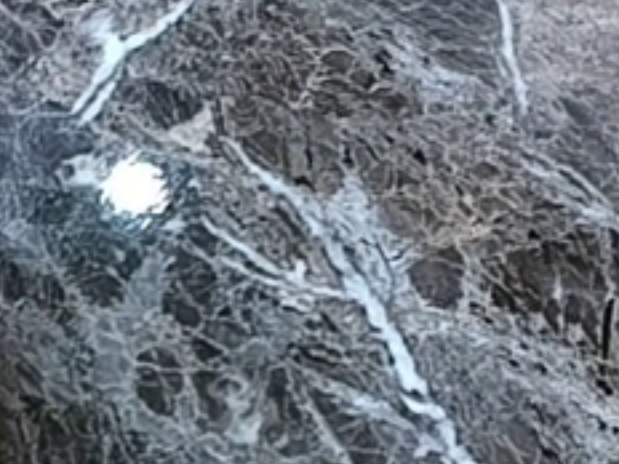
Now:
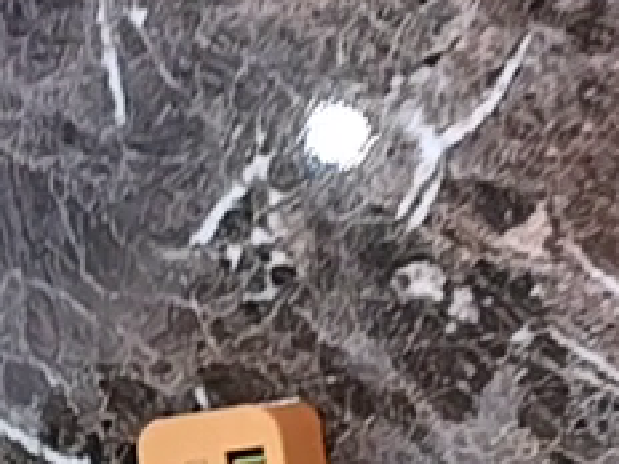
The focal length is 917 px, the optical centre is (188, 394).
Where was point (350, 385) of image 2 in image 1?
[6, 268]
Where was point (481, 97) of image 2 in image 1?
[167, 8]
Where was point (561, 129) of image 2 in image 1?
[238, 38]
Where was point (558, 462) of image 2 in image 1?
[200, 349]
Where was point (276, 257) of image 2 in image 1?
out of view
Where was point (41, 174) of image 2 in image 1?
out of view
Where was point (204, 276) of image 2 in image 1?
out of view
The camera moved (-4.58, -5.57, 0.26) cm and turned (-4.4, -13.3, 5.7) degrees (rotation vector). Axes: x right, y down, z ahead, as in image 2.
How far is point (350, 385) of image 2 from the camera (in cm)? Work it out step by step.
Match in image 1: (6, 268)
Lens distortion: small
Corrected for the turn = (6, 268) rotated by (4.4, 13.3, -5.7) degrees = (205, 207)
Parallax in y = 207 - 385 = -178 px
Pixels from centre = 207 - 394 = -187 px
Depth = (focal length * move down - pixels from centre * move ahead) / parallax = (917 * (-5.57) - (-187) * 0.26) / (-178) = (-5107.69 - (-48.62)) / (-178) = -5059.07 / (-178) = 28.4 cm
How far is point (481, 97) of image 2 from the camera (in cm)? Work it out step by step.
Match in image 1: (167, 8)
Lens distortion: too large to triangulate
Estimated depth ~ 25.7 cm
